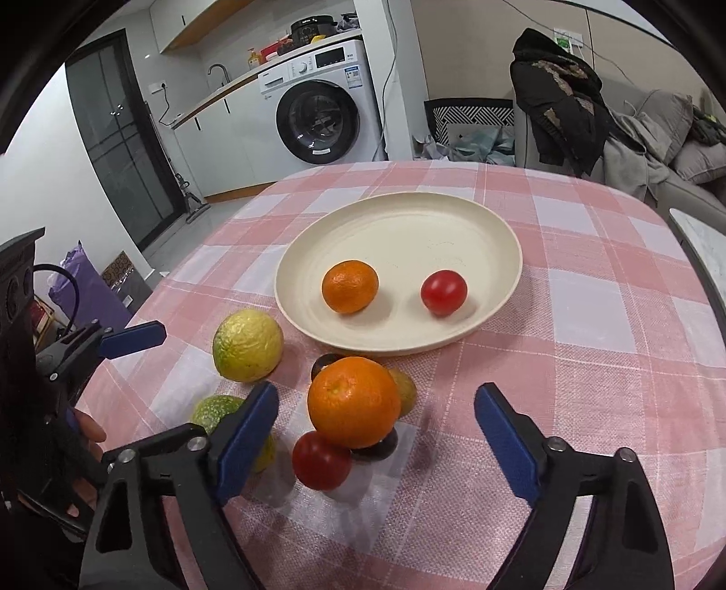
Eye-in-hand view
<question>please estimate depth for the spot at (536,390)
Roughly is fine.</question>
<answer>That's 14 cm.</answer>
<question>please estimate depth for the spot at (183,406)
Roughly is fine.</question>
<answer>That's 18 cm.</answer>
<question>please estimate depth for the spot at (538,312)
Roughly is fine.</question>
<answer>That's 18 cm.</answer>
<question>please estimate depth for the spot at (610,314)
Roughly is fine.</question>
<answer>That's 16 cm.</answer>
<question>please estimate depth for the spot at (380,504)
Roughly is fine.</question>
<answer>That's 12 cm.</answer>
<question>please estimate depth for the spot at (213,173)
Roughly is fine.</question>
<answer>That's 170 cm.</answer>
